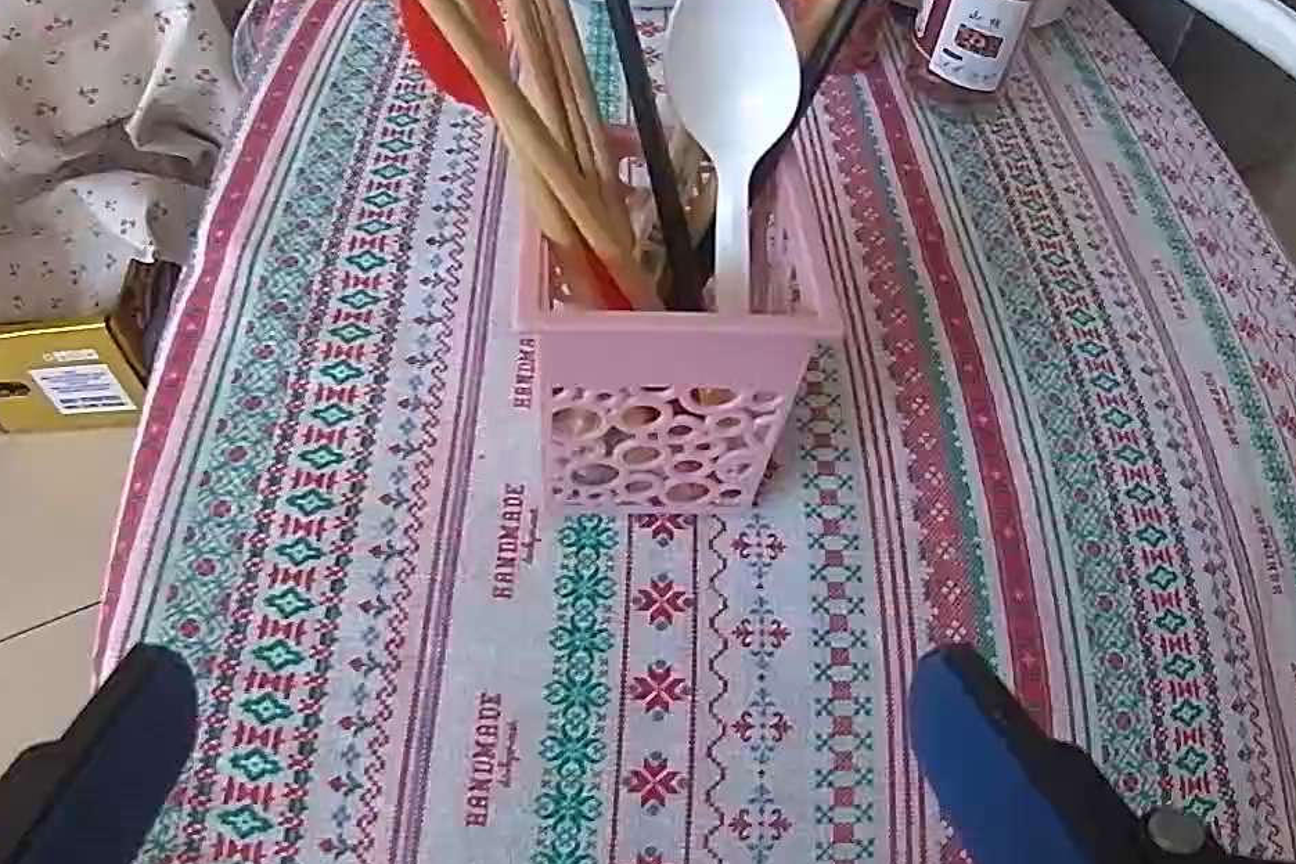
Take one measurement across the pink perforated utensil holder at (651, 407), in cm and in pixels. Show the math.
Actual size ≈ 7.5 cm
Edges: (533, 376), (838, 318)
Size in the image = sqrt((838 - 533)^2 + (376 - 318)^2) = 310 px
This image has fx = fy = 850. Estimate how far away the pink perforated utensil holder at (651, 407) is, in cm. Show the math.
Depth = focal length * actual size / size in the image = 850 * 7.5 / 310 = 20.6 cm
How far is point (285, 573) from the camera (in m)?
0.26
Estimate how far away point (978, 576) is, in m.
0.26
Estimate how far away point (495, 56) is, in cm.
17.0
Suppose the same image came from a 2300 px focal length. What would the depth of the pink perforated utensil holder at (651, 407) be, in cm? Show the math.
Depth = focal length * actual size / size in the image = 2300 * 7.5 / 310 = 55.6 cm
